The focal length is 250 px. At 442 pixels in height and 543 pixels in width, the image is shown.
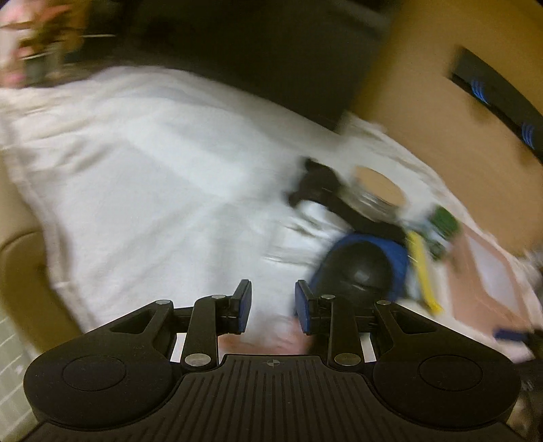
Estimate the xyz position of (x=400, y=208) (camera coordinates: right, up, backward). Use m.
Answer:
(0.141, 0.022, -0.255)

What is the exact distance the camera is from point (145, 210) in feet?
0.840

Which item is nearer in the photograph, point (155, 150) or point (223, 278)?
point (223, 278)

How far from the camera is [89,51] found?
0.503 meters

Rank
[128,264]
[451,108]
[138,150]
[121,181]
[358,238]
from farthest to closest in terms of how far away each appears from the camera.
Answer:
[451,108] → [138,150] → [121,181] → [358,238] → [128,264]

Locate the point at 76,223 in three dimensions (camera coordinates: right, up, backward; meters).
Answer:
(-0.206, 0.005, -0.209)

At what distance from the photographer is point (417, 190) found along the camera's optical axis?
435 millimetres

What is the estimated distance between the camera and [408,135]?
17.84 inches

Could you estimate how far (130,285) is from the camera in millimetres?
193

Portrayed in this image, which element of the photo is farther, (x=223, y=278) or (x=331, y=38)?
(x=331, y=38)

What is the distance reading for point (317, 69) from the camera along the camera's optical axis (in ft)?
1.223

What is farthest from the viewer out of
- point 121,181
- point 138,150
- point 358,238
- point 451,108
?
point 451,108

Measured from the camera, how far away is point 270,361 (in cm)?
6.1

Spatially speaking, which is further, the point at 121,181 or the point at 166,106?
the point at 166,106

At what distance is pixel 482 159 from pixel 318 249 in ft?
1.410

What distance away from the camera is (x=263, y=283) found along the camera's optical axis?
0.245 meters

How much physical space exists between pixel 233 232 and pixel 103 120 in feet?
1.035

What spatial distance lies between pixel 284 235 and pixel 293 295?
0.263 ft

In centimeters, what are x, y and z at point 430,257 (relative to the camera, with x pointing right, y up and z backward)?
(24.9, -4.6, -34.5)

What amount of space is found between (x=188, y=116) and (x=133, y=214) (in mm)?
201

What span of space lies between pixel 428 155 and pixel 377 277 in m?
0.392

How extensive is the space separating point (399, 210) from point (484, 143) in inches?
14.04

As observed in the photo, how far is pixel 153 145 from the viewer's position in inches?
13.15
